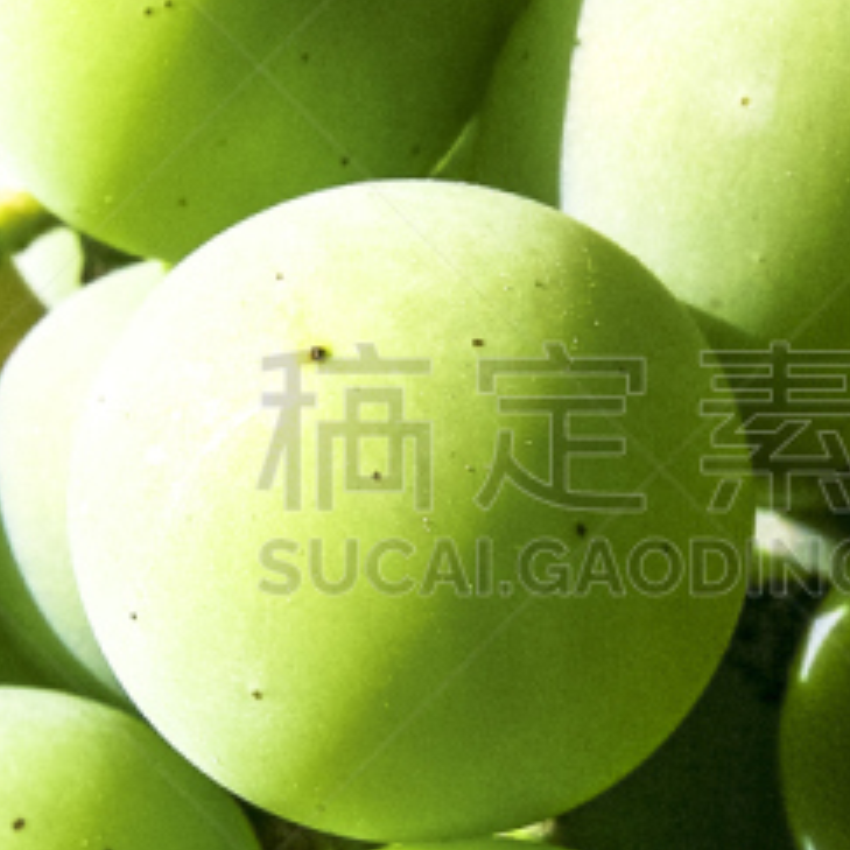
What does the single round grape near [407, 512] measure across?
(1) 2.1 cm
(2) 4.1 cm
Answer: (1) 2.1 cm
